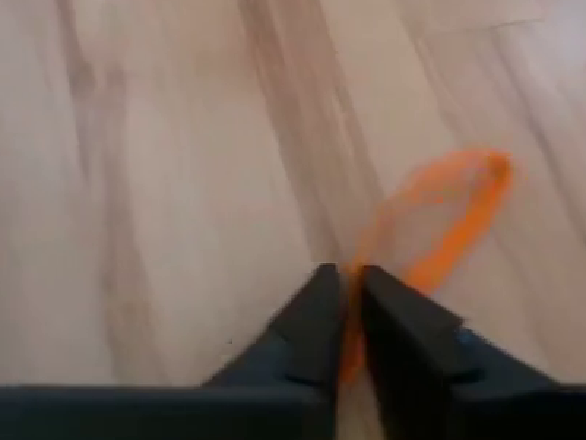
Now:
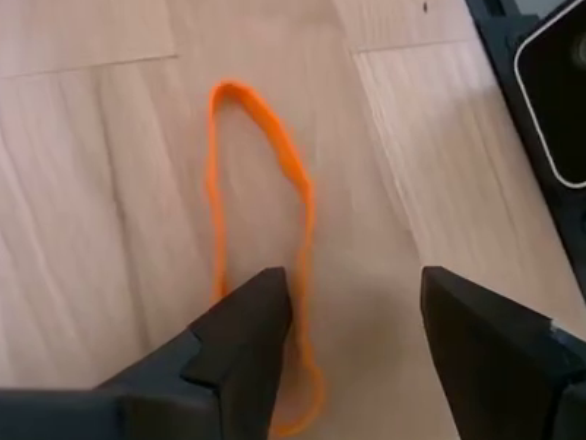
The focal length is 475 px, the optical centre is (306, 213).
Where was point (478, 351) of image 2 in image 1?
on the gripper
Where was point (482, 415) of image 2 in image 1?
on the gripper
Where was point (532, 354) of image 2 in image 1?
on the gripper
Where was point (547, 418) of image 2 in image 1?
on the gripper
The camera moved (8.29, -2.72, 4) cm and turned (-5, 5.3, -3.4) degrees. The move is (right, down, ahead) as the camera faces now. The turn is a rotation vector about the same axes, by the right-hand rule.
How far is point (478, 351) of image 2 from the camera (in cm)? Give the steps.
Match in image 1: it moves with the camera, so can't triangulate
Depth by eye ≈ 7.8 cm
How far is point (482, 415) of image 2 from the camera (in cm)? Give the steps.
Match in image 1: it moves with the camera, so can't triangulate
Depth by eye ≈ 7.8 cm
